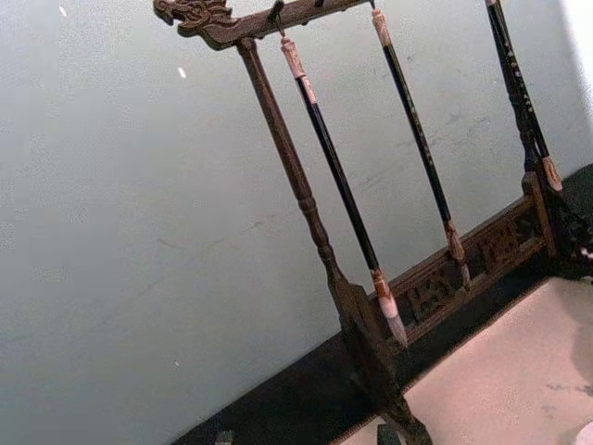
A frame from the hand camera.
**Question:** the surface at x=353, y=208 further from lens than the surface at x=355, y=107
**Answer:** no

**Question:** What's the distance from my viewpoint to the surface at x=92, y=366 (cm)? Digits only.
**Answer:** 36.6

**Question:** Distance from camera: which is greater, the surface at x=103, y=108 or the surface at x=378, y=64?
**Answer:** surface at x=378, y=64

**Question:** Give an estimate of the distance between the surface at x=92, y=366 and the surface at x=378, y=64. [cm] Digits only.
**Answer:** 46.0

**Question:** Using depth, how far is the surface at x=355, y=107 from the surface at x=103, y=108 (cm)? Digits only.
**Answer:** 27.1

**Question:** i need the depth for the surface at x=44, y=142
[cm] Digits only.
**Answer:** 33.3

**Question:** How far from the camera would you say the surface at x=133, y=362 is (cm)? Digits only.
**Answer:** 37.9

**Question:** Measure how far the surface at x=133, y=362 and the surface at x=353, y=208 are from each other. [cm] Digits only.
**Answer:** 28.4

